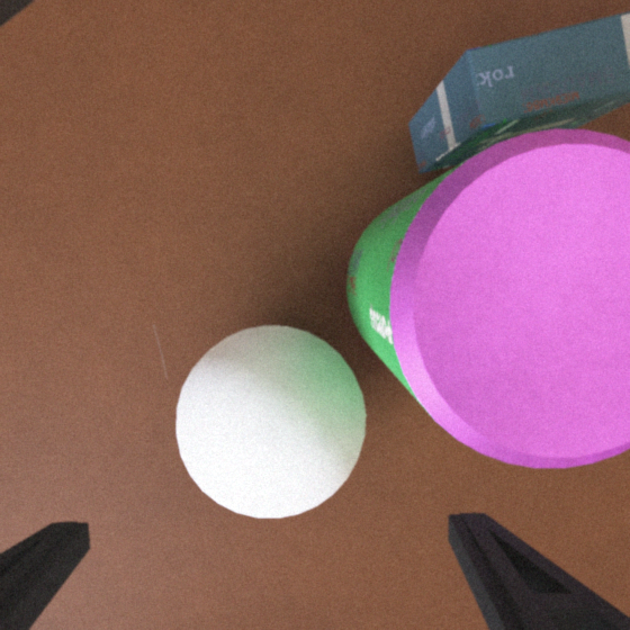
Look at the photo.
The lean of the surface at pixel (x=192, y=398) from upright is 33°.
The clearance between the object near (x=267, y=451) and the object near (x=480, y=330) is 1 centimetre.
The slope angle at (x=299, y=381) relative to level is 38°.
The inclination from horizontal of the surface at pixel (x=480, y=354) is 0°.
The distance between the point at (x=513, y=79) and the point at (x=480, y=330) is 7 centimetres.
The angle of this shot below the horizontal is 84°.
